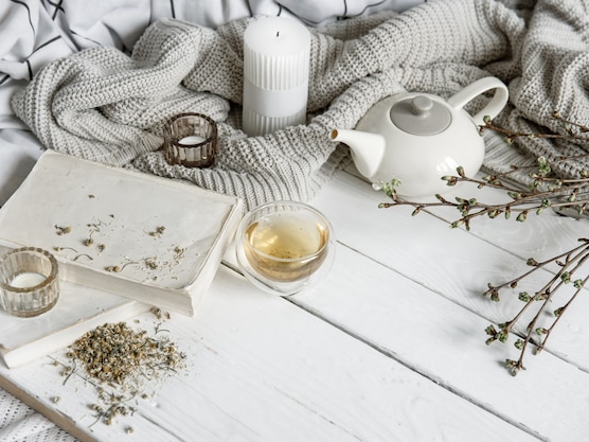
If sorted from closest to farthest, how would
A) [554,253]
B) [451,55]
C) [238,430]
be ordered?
[238,430]
[554,253]
[451,55]

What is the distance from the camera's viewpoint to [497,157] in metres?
0.98

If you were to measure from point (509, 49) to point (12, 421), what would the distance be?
0.79 metres

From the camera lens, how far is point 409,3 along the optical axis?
43.1 inches

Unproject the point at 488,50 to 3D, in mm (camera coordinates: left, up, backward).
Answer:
(-269, 236, -1049)

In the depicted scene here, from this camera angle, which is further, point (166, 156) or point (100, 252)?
point (166, 156)

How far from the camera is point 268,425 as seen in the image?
0.70m

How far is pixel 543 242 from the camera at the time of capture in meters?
0.89

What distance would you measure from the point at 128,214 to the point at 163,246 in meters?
0.06

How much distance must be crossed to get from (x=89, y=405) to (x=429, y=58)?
0.62m

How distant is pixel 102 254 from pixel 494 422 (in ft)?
1.38

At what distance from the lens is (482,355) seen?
77 cm

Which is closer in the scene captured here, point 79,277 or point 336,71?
point 79,277

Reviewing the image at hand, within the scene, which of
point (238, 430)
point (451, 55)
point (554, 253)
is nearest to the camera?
point (238, 430)

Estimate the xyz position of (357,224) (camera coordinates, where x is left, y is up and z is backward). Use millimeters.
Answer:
(-75, -4, -898)

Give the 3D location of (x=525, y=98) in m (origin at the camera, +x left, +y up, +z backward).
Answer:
(-0.30, 0.16, -0.97)

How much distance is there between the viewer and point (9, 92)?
0.92 meters

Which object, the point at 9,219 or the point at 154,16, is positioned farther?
the point at 154,16

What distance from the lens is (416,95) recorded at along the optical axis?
91 centimetres

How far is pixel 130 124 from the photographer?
37.1 inches

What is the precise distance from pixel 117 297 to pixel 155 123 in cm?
26

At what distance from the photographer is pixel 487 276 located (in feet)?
2.78

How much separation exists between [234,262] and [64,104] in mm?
276
